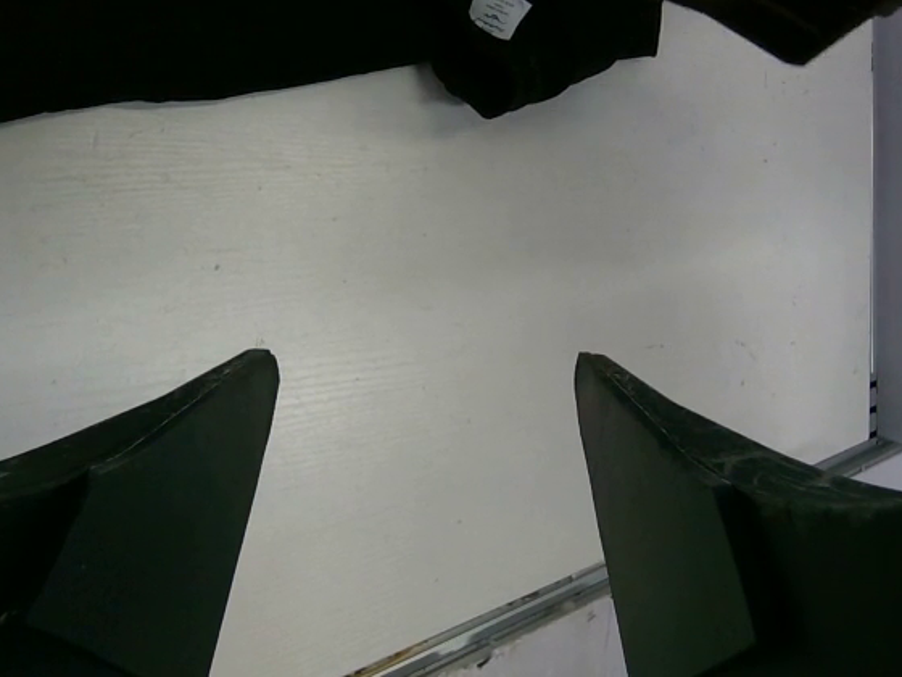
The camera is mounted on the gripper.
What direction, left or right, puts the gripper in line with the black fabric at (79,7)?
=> left
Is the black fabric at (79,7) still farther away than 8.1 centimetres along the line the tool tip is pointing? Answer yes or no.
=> yes
